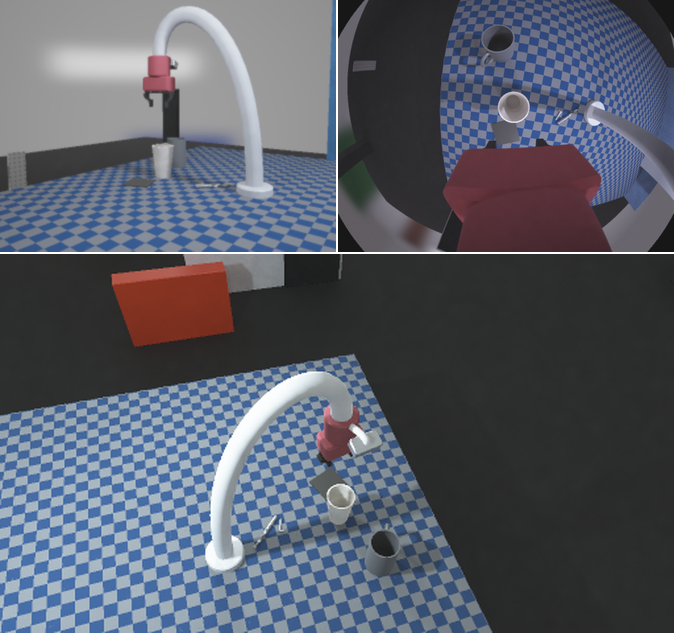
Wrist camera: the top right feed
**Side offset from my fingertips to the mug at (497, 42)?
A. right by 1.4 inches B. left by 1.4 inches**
B. left by 1.4 inches

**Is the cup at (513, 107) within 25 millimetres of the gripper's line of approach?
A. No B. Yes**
B. Yes

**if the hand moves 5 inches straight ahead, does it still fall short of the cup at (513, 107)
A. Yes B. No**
A. Yes

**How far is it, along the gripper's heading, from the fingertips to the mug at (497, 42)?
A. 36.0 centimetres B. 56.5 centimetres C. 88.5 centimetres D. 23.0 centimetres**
D. 23.0 centimetres

